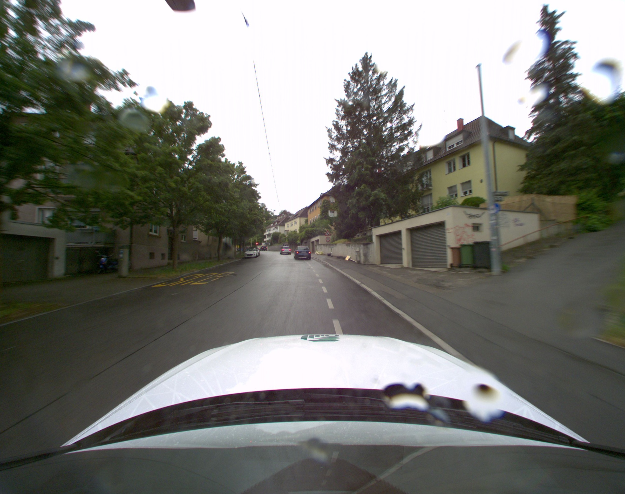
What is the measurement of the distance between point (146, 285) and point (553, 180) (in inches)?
953

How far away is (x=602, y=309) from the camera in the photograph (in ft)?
14.3

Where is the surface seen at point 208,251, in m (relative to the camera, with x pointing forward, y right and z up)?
(31.32, -14.54, -0.81)

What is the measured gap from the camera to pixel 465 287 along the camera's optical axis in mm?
7149

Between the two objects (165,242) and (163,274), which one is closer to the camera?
(163,274)

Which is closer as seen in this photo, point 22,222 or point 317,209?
point 22,222

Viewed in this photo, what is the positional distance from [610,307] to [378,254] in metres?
12.8

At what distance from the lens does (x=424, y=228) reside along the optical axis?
42.5 feet

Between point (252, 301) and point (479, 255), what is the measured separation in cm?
842

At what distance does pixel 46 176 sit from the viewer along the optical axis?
8231mm

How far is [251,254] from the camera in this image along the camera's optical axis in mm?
32671

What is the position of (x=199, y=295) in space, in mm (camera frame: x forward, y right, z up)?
(7484, -3770, -1582)

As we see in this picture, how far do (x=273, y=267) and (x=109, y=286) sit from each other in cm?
842

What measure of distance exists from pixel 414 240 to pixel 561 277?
24.0 feet

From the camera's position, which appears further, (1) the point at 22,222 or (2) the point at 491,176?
(1) the point at 22,222

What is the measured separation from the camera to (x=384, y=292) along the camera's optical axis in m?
7.35

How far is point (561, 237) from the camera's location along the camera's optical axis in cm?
1204

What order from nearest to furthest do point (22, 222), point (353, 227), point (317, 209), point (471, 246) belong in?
point (471, 246), point (22, 222), point (353, 227), point (317, 209)

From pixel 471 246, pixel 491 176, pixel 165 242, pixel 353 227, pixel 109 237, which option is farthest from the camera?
pixel 353 227

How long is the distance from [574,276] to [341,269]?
9.77 metres

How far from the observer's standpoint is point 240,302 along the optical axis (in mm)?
6398

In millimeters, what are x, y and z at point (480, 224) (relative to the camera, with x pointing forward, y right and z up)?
(11558, 8068, 1043)

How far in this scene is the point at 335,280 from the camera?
34.2 feet
